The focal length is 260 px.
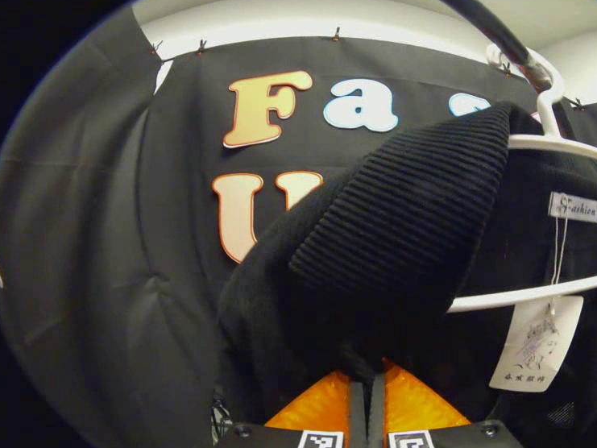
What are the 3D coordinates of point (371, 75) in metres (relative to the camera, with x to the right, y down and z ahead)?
(0.232, -0.668, 0.827)

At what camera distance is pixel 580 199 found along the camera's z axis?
87 mm

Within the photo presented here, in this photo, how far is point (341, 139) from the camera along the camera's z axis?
2.466 feet

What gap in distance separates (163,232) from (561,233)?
853 mm

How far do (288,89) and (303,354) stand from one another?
895 mm

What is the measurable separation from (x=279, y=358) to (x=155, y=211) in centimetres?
74.3

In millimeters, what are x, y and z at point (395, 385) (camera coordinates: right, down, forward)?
(40, 85, 91)

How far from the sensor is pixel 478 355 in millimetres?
122

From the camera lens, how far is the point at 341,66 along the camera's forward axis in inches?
33.03

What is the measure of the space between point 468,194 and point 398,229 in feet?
0.095

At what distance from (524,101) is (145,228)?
5.258 ft

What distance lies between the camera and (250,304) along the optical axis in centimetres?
13.1

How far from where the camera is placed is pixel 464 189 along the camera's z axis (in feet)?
0.244

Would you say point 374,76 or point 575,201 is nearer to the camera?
point 575,201

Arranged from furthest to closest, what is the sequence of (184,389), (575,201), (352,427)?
(184,389) > (575,201) > (352,427)

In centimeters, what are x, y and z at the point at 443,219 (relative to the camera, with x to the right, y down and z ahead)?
(4.8, -0.2, 7.6)

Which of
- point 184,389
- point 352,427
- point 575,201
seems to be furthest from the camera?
point 184,389

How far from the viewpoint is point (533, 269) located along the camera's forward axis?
0.345 ft

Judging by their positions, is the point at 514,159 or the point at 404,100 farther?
the point at 404,100

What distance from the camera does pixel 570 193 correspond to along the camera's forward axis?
9.1 centimetres

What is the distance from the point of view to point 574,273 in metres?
0.093

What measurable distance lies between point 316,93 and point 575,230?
0.870 m

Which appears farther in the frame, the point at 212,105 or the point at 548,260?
the point at 212,105
